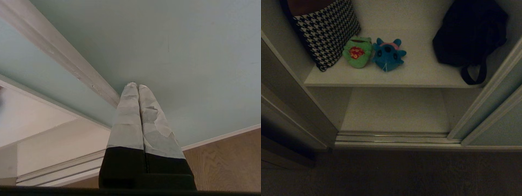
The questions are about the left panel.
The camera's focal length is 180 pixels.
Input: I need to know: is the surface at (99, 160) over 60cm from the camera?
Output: yes
